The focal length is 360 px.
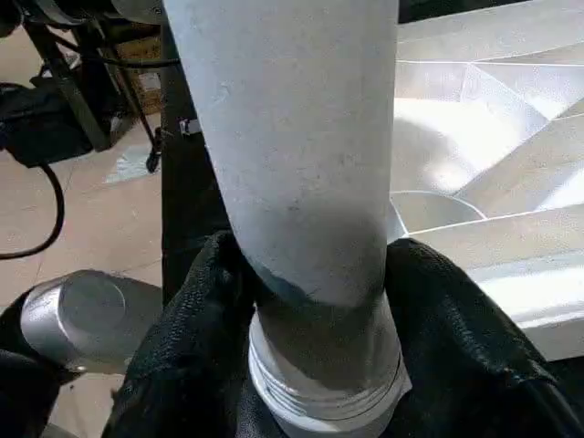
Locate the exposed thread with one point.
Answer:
(328,401)

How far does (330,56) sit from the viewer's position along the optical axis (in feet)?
0.170

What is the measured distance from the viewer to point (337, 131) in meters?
0.057

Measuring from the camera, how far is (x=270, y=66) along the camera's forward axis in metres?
0.052

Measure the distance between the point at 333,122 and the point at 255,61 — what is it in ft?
0.049

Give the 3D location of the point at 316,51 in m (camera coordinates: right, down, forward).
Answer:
(0.003, -0.024, 0.051)

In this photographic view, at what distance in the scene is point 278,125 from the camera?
57 millimetres

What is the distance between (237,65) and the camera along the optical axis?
5.3 cm

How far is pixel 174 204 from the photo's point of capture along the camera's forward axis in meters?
0.249

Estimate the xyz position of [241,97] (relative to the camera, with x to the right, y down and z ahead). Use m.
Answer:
(-0.008, -0.019, 0.055)

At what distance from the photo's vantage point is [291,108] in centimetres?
5.5

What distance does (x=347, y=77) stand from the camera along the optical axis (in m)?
0.054
